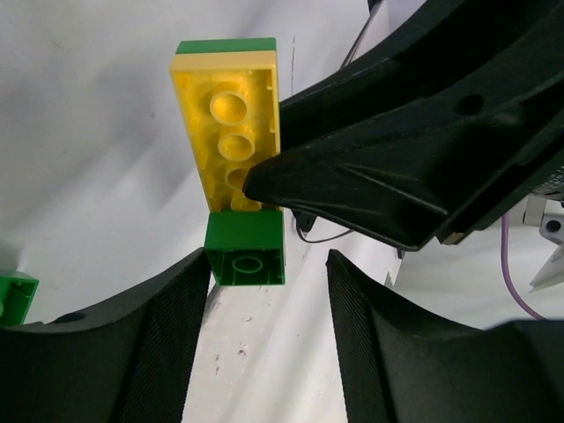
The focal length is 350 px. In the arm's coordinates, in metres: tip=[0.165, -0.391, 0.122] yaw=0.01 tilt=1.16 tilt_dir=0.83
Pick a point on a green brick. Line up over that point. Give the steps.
Green brick: pixel (243, 240)
Going straight down, the gripper lands at: (267, 254)
Gap right in the picture ≈ -0.018 m
Gap up in the picture ≈ 0.010 m
Picture right, in the arm's axes = (cos(yaw), sin(yaw)) = (cos(0.01), sin(0.01)) = (1.000, 0.010)
Picture up, in the arm's axes = (-sin(yaw), cos(yaw)) = (-0.010, 1.000)
Move = gap right * picture right + gap up * picture up = -0.018 * (1.000, 0.010) + 0.010 * (-0.010, 1.000) = (-0.018, 0.010) m
Goal = tip + move = (0.165, -0.391) + (-0.018, 0.010) = (0.147, -0.381) m
Distance to move = sqrt((-0.018)^2 + 0.010^2) = 0.021 m
Lined up to begin with (within 0.02 m)? 0.021 >= 0.02, so no
